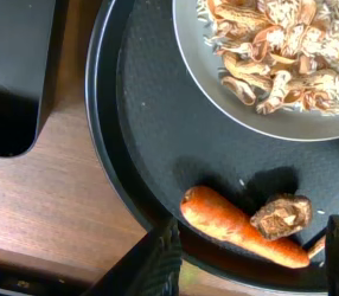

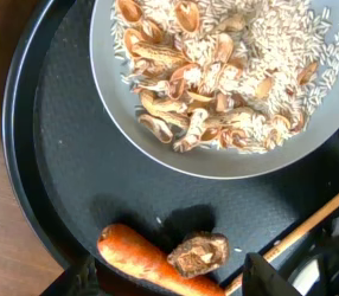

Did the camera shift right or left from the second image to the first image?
left
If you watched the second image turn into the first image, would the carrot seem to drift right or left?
right
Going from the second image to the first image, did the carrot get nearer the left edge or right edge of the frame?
right edge
